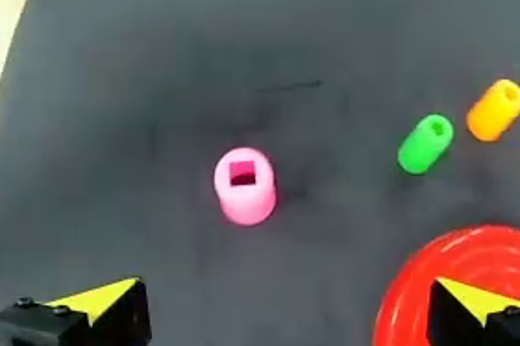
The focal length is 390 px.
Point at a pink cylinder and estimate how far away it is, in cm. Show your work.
Location: (243, 178)
Edges: (215, 186), (274, 186)
Apparent size = 274 - 215 = 59 px
Physical size ≈ 3.7 cm
Depth = focal length * physical size / apparent size = 390 * 3.7 / 59 = 24.5 cm
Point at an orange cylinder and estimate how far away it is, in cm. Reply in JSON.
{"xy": [502, 100], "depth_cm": 27.7}
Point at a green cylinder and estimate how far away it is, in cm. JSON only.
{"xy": [428, 141], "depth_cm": 26.1}
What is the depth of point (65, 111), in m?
0.311
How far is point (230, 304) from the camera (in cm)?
25.7
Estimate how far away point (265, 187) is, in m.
0.243
